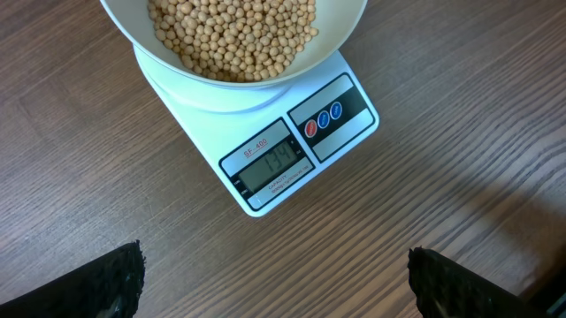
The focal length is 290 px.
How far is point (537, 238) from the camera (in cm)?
30.9
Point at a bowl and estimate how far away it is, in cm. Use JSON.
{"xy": [339, 12], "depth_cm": 21.0}
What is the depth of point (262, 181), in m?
0.251
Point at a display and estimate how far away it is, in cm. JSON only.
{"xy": [278, 159], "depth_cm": 25.3}
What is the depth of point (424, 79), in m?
0.294
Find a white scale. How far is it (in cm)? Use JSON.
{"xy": [268, 144], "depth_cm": 24.9}
